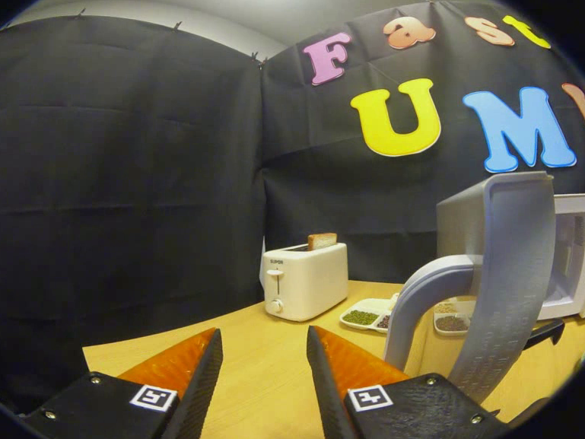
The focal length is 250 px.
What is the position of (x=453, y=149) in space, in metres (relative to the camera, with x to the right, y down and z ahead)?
(0.469, -0.235, 0.583)

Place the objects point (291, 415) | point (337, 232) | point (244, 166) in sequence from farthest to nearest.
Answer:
1. point (244, 166)
2. point (337, 232)
3. point (291, 415)

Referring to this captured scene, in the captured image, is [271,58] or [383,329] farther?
[271,58]

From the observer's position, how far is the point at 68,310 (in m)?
0.448

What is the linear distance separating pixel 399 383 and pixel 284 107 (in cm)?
112.7

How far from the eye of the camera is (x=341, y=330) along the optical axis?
418 mm

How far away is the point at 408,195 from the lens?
2.253 feet

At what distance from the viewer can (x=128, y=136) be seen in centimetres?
63.3

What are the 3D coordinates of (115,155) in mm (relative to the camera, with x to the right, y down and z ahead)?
(-535, -237, 601)

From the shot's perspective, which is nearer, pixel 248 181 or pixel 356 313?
pixel 356 313

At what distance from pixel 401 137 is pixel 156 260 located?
2.901 ft

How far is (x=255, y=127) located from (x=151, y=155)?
502 mm

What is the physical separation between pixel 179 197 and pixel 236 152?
1.084 ft

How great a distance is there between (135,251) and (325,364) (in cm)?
72.8

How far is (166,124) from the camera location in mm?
736

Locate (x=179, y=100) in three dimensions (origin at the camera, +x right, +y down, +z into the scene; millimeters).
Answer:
(-411, -527, 769)

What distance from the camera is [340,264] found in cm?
56.4

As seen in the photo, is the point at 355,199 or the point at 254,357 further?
the point at 355,199

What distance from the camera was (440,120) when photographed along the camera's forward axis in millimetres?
600

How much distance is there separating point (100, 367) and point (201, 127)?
911 mm

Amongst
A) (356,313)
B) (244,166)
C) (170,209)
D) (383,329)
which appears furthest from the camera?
(244,166)

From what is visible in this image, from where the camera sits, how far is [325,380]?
0.085 metres

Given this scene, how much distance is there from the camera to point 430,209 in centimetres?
64.1
